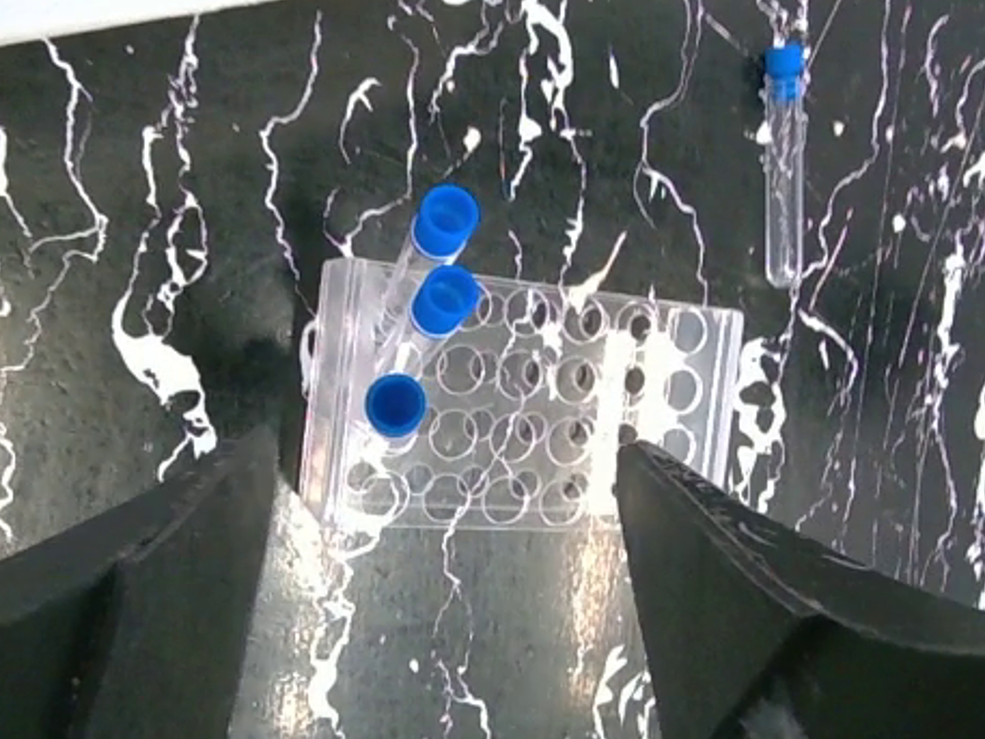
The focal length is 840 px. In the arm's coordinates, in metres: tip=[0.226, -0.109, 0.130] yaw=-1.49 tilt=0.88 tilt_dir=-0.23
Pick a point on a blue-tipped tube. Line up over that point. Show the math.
Blue-tipped tube: pixel (783, 59)
Where the gripper would land: (387, 423)
Error right in the image ~ 0.168 m
Error up in the image ~ 0.119 m
Image right, in the arm's axes = (cos(yaw), sin(yaw)) = (cos(-1.49), sin(-1.49)) = (0.081, -0.997)
Image up, in the arm's axes = (-sin(yaw), cos(yaw)) = (0.997, 0.081)
Move = error right * image right + error up * image up = 0.168 * (0.081, -0.997) + 0.119 * (0.997, 0.081) = (0.132, -0.158) m
New position = tip + move = (0.226, -0.109) + (0.132, -0.158) = (0.358, -0.267) m
Distance to move = sqrt(0.132**2 + (-0.158)**2) = 0.206 m
Lined up to begin with (within 0.02 m)? 0.206 >= 0.02, so no
